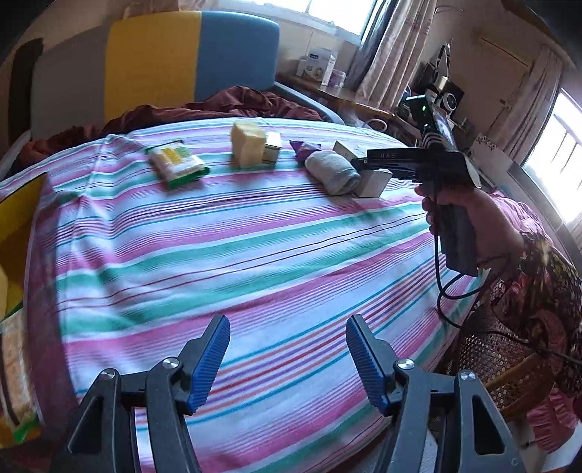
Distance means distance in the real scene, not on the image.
The estimated distance from point [188, 372] to point [352, 74] is 189.6 cm.
Comparing point [262, 235] with point [188, 372], the nearer to the camera is point [188, 372].
Along the camera's viewing axis, point [155, 318] is 13.9 cm out.
